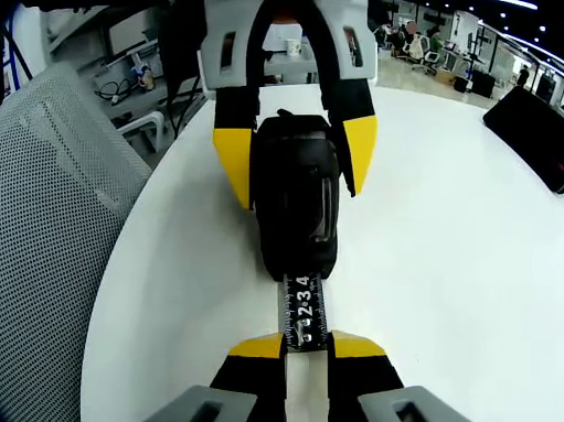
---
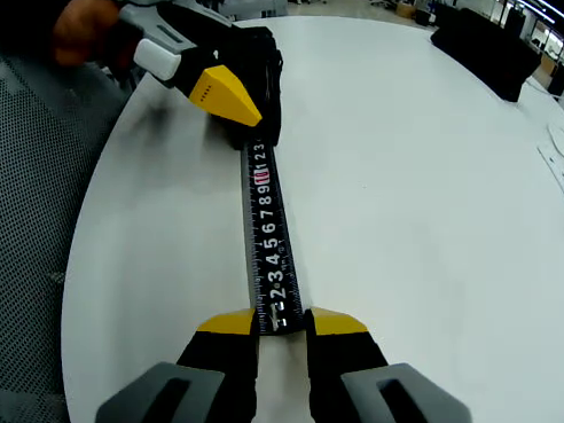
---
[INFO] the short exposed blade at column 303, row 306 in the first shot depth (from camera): 5.0 inches
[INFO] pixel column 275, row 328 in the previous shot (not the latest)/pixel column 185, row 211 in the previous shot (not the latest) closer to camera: pixel column 275, row 328 in the previous shot (not the latest)
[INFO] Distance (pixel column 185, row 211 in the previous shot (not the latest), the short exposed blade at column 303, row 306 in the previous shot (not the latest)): 5.3 inches
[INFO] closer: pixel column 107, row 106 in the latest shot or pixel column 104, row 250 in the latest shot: pixel column 104, row 250 in the latest shot
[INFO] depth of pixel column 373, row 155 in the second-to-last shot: 9.3 inches
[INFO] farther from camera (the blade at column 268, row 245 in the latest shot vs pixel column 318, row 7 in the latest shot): pixel column 318, row 7 in the latest shot
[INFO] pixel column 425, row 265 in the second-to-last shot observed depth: 5.6 inches
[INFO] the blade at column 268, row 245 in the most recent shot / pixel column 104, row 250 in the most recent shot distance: 5.0 inches
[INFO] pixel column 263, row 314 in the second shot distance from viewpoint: 4.5 inches
